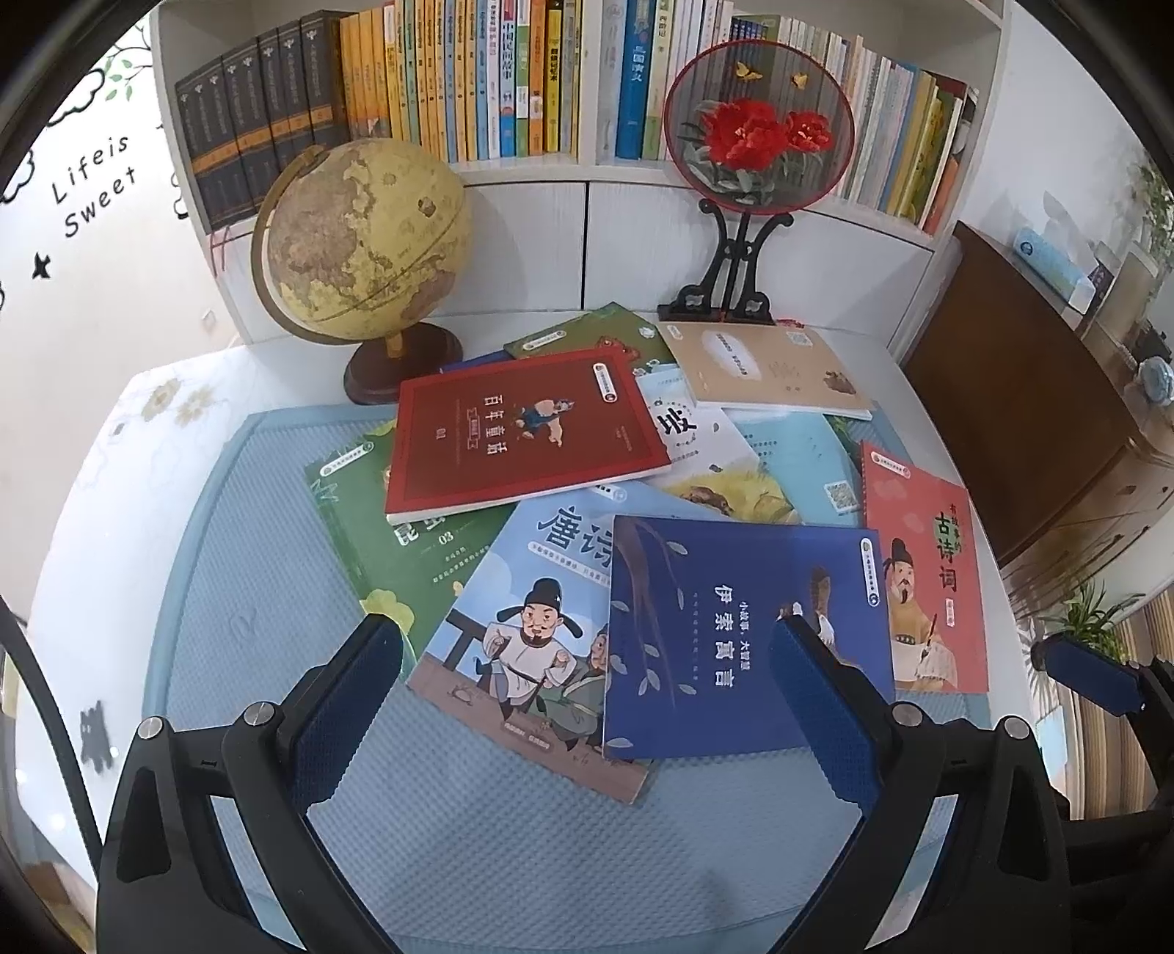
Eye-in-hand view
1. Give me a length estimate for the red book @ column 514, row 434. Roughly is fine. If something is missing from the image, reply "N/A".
roughly 23 cm
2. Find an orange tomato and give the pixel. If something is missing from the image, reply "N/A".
N/A
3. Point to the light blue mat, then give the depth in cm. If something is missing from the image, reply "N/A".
column 514, row 845, 22 cm
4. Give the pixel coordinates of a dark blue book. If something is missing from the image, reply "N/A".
column 727, row 639
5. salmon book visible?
yes
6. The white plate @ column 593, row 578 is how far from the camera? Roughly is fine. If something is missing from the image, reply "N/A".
N/A
